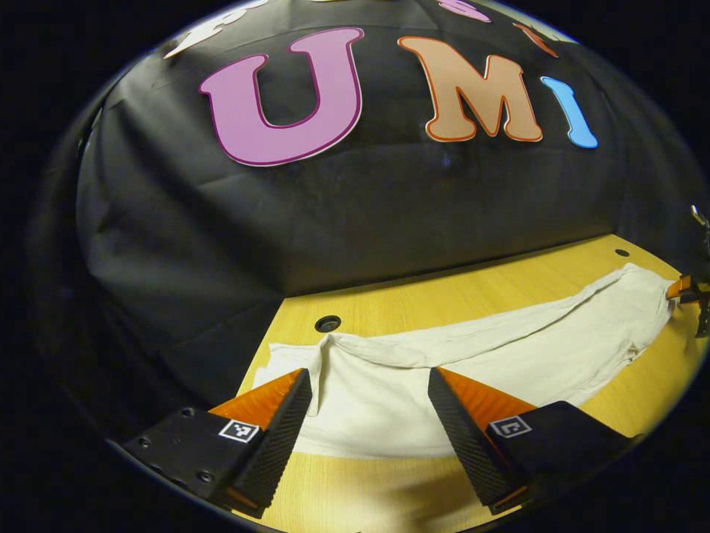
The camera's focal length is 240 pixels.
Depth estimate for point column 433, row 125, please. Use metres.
0.336 metres
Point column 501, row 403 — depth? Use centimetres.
7.9 centimetres
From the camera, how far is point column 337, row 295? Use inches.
21.0 inches
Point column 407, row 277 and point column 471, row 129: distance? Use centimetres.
39.5 centimetres
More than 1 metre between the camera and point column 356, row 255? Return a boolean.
False
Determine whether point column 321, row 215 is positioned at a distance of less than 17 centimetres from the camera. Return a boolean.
False
